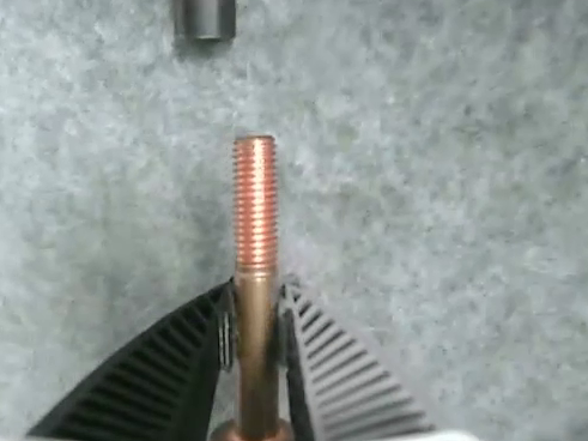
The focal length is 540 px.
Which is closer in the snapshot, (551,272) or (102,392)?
(102,392)

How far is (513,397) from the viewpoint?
0.180 metres

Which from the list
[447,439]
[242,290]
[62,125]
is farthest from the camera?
[62,125]

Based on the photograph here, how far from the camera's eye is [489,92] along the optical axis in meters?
0.148

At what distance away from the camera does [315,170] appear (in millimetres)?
170

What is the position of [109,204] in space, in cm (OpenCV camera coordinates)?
(-6.9, -0.6, 19.9)

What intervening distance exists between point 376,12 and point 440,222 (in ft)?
0.209

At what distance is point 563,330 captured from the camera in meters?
0.167

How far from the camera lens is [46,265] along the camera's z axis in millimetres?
220

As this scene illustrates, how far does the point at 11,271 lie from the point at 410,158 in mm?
174

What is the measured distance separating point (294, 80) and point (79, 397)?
10.8cm

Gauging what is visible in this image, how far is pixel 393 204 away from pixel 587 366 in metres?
0.075

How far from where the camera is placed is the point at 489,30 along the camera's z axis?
142mm

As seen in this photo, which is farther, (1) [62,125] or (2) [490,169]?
(1) [62,125]

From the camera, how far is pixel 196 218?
190mm

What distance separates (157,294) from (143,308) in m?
0.011

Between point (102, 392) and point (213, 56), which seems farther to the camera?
point (213, 56)

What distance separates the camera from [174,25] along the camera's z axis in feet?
0.543

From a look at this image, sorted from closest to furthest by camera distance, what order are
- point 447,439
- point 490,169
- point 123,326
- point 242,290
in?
point 447,439
point 242,290
point 490,169
point 123,326

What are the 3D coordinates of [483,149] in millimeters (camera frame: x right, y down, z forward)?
(53, -20, 153)

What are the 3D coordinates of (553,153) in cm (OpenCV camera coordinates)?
(7.0, -1.8, 14.9)

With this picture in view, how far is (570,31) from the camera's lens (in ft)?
0.449

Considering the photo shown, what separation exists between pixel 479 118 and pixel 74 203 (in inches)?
5.77
